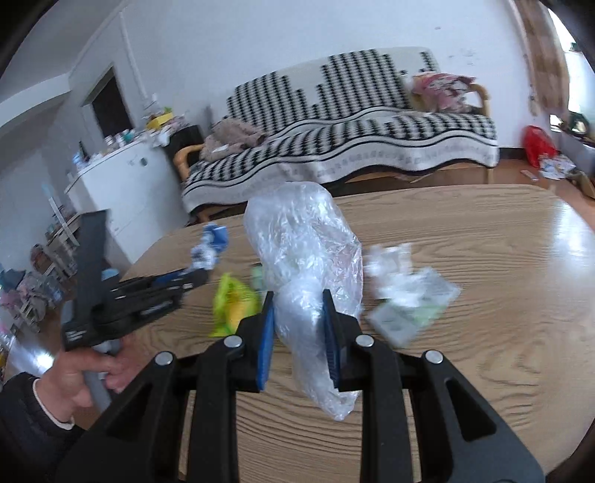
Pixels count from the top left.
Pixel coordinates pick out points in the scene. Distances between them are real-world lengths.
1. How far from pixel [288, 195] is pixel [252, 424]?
Approximately 22.4 centimeters.
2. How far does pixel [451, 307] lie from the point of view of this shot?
Approximately 21.6 centimeters.
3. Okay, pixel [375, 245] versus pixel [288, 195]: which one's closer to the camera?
Pixel [288, 195].
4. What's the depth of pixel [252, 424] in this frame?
Approximately 17.8 centimeters.
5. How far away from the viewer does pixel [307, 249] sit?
Approximately 12.1 centimeters.
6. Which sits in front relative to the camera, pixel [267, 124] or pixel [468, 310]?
Pixel [468, 310].
